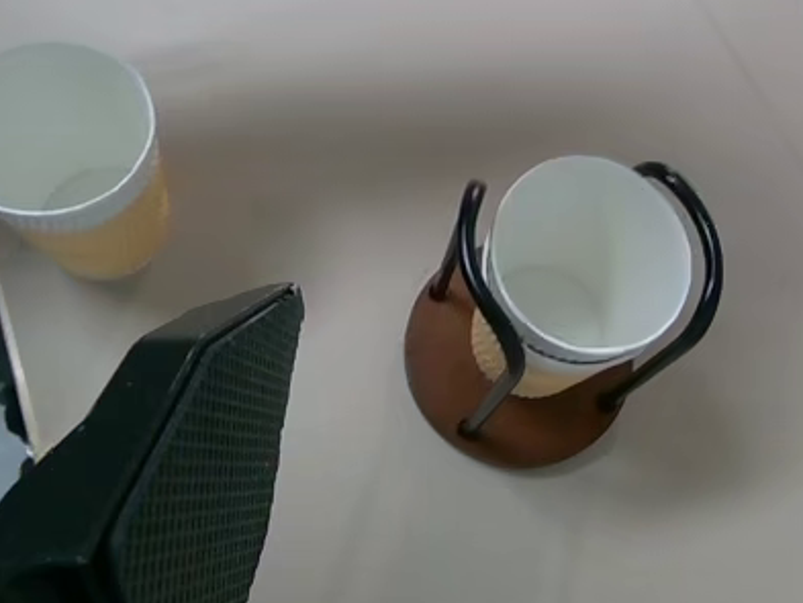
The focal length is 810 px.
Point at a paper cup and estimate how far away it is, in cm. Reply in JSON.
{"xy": [45, 133], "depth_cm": 31.6}
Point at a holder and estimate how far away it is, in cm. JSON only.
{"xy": [495, 428], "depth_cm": 33.5}
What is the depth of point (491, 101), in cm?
41.5
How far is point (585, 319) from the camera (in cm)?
35.2
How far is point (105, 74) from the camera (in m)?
0.302
